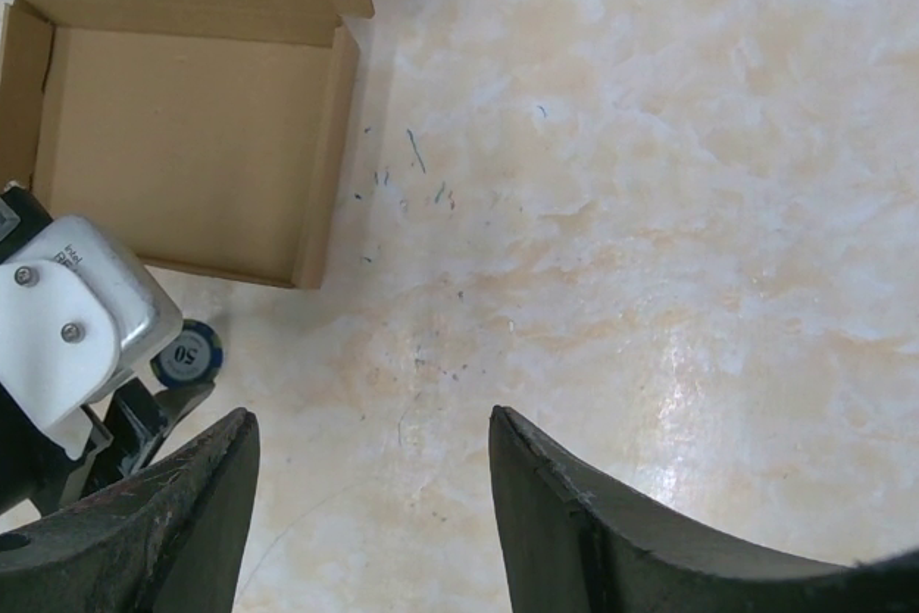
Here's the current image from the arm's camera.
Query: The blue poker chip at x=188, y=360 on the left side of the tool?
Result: yep
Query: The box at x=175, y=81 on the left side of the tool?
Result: yep
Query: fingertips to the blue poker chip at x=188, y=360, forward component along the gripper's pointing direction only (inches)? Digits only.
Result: 5.0
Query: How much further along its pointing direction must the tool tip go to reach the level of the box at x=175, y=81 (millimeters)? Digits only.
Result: 264
